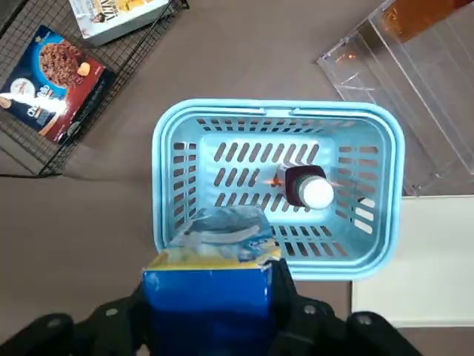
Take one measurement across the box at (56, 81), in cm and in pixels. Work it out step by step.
Real span ≈ 15.2 cm
Edges: (27, 124), (78, 50)
Apparent span = sqrt((78 - 27)^2 + (124 - 50)^2) = 90 px
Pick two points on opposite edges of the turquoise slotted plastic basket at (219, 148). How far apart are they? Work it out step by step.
Real span ≈ 31.9 cm
Edges: (153, 186), (401, 192)
Apparent span = sqrt((401 - 153)^2 + (192 - 186)^2) = 248 px
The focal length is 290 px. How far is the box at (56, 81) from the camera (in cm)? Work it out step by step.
Depth = focal length * real span / apparent span = 290 * 15.2 / 90 = 49.0 cm
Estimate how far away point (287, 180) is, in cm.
41.5
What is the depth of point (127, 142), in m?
0.54
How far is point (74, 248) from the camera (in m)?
0.56
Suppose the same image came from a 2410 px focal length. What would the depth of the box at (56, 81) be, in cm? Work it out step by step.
Depth = focal length * real span / apparent span = 2410 * 15.2 / 90 = 407.0 cm
